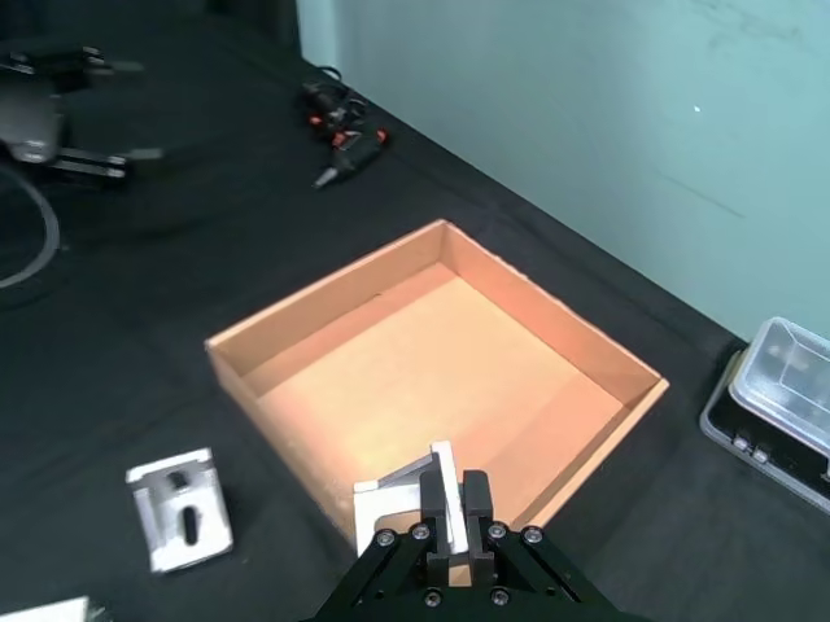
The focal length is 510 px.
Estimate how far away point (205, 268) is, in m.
0.39
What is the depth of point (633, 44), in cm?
61.8
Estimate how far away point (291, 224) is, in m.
0.44
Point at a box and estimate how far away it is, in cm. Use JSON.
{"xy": [424, 344], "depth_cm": 36.4}
